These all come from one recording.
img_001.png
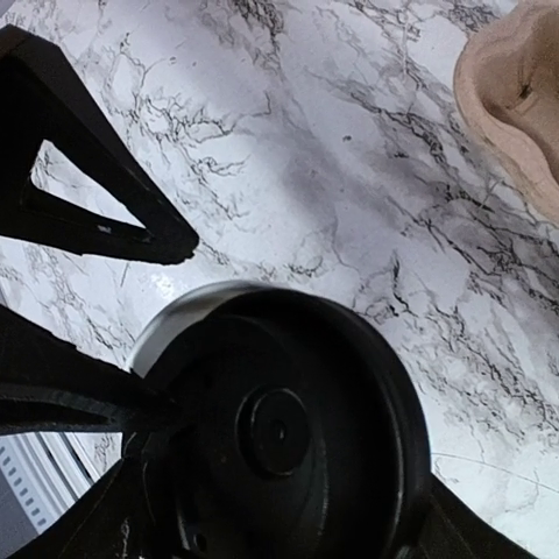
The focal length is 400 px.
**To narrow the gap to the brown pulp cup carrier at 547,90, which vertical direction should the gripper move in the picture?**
Up.

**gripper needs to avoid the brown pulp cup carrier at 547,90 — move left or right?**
Left.

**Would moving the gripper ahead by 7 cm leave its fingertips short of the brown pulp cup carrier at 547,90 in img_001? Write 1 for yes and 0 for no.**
1

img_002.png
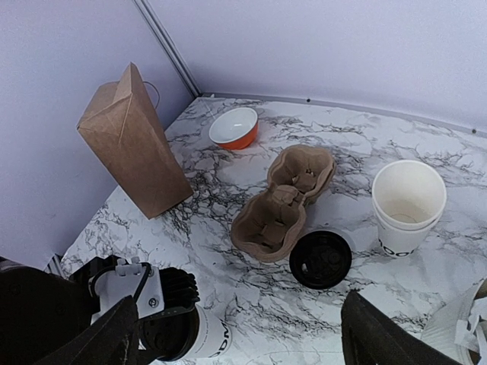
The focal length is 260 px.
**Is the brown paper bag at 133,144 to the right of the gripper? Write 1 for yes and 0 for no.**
0

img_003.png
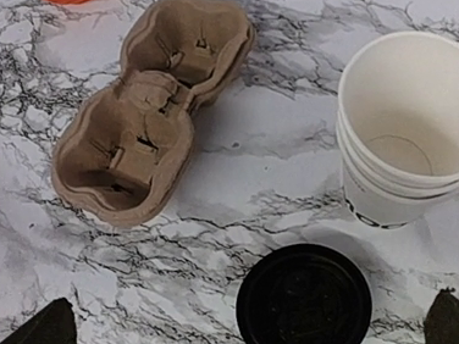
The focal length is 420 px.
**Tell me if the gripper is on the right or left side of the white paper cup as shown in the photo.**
Left.

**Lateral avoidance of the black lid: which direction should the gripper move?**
Left.

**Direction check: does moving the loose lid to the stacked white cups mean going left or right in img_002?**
Right.

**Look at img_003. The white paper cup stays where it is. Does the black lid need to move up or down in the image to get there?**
Up.

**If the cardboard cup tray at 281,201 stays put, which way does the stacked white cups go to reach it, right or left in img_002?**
Left.

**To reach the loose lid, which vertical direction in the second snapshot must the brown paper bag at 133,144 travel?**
Down.

